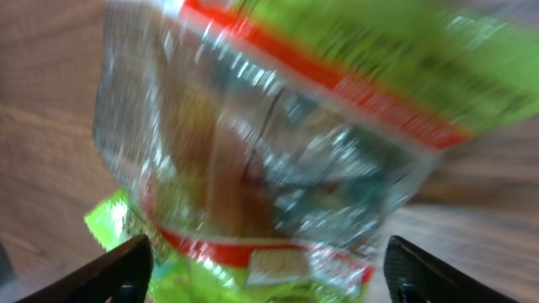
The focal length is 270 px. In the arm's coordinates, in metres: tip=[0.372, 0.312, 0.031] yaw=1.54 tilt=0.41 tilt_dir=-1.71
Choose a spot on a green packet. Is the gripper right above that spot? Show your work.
Green packet: pixel (453, 59)
Spot straight below the gripper: (300, 196)
Offset right in the image ≈ 0.048 m
Offset up in the image ≈ 0.063 m
Image right, in the arm's axes = (cos(yaw), sin(yaw)) = (cos(1.54), sin(1.54)) = (0.031, 1.000)
Image up, in the arm's axes = (-sin(yaw), cos(yaw)) = (-1.000, 0.031)
Move = offset right × image right + offset up × image up = 0.048 × (0.031, 1.000) + 0.063 × (-1.000, 0.031) = (-0.062, 0.050) m
New position = tip + move = (0.372, 0.312) + (-0.062, 0.050) = (0.310, 0.362) m
Distance to move = √((-0.062)² + 0.050²) = 0.080 m
Lined up (within 0.02 m)? 0.080 ≥ 0.02, so no
